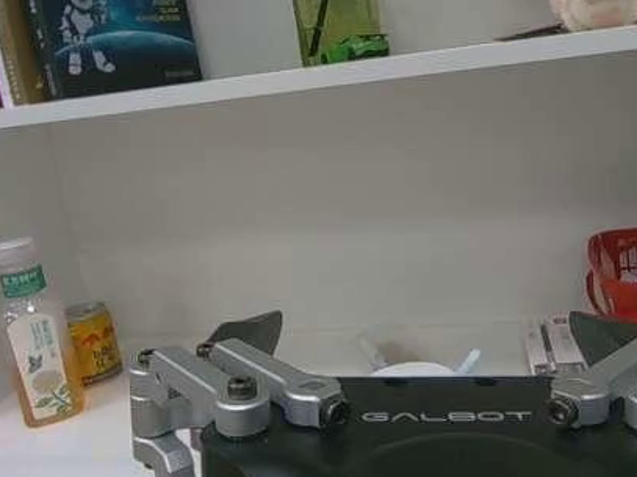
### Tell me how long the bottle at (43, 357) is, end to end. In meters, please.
Maybe 0.202 m.

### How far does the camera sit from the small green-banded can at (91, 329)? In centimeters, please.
Maybe 73.6 cm.

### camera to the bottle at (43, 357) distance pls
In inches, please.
That's 25.8 in.

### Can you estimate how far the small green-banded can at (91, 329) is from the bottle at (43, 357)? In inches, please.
approx 3.2 in

